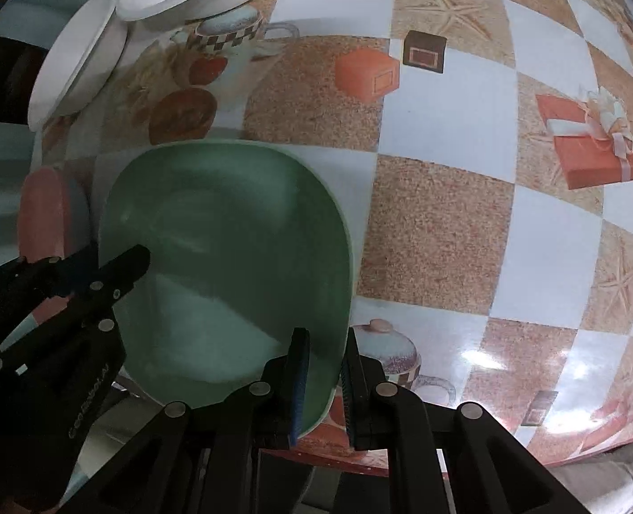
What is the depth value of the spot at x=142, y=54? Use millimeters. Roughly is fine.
150 mm.
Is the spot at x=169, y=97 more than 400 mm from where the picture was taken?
No.
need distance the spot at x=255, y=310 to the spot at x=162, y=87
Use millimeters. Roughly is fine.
171 mm.
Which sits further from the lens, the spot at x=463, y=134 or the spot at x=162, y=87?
The spot at x=162, y=87.
